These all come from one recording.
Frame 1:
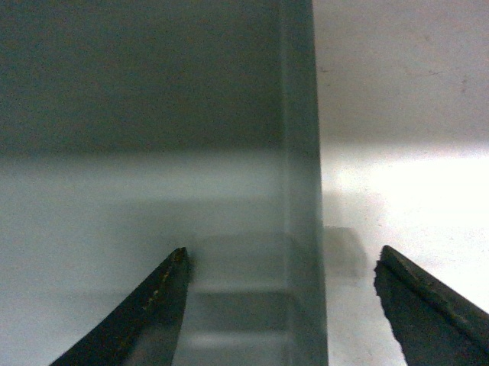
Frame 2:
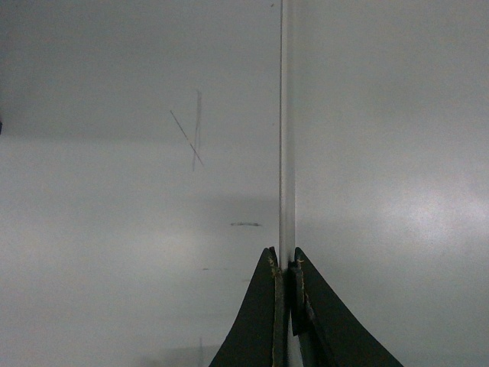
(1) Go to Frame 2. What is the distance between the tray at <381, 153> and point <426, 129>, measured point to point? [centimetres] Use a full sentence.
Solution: The Euclidean distance from the tray at <381, 153> to point <426, 129> measures 2.3 centimeters.
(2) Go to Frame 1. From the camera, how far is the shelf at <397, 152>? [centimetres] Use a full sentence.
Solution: Along the camera's viewing axis, the shelf at <397, 152> is 10.7 centimeters out.
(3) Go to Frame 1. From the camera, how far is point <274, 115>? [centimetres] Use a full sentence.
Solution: Seen from the camera, point <274, 115> lies at a depth of 10.9 centimeters.
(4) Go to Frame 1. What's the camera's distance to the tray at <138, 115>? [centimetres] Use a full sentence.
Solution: The camera is separated from the tray at <138, 115> by 11.2 centimeters.
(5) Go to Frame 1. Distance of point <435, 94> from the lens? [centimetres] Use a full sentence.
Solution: Point <435, 94> is at a depth of 11.1 centimeters.
